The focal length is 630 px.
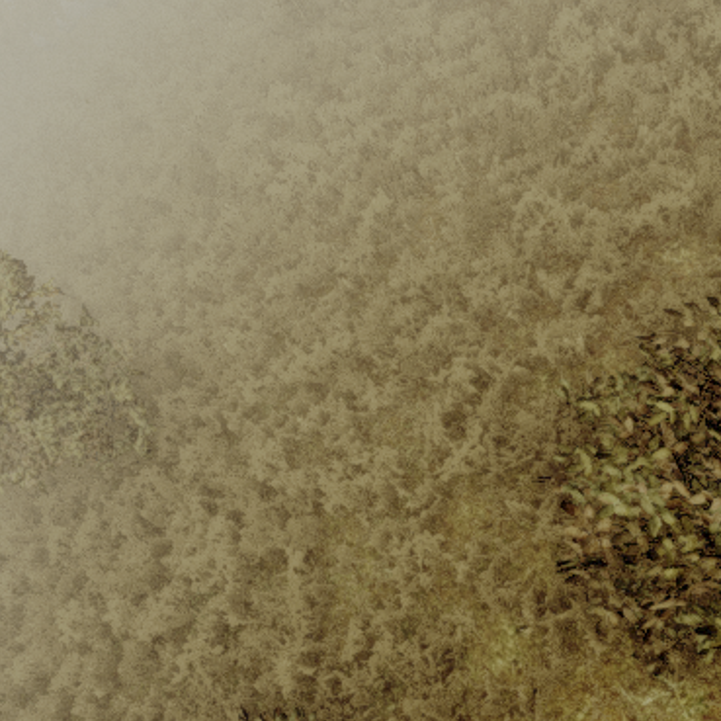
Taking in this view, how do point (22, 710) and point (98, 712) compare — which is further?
point (22, 710)

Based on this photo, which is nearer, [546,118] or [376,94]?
[546,118]

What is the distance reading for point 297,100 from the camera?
10.7 m

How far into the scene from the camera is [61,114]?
16.2 m

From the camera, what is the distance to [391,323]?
740 centimetres

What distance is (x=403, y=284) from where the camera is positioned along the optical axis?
785cm

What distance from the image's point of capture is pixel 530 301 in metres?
6.95

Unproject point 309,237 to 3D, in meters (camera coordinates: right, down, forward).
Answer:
(-0.73, -1.69, 8.85)

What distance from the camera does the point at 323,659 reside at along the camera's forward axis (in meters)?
6.20

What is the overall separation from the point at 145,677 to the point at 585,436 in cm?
559

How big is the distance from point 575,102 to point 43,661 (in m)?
9.64

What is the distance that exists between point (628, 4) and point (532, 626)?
7.65 meters

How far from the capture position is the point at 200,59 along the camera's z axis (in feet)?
43.9

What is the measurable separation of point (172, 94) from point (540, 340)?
1133 centimetres

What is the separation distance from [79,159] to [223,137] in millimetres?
4818

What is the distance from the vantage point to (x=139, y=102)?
14246mm

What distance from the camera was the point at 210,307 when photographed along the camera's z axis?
357 inches

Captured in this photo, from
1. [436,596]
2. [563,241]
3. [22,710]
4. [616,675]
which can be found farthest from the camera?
[22,710]

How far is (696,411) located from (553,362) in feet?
9.68

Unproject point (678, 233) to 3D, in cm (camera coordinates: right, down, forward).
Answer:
(317, -124, 652)

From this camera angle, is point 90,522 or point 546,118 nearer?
point 546,118

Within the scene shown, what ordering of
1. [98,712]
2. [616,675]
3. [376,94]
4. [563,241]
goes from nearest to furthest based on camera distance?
[616,675], [563,241], [98,712], [376,94]

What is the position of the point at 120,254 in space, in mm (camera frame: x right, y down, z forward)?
(-4447, -1907, 11481)
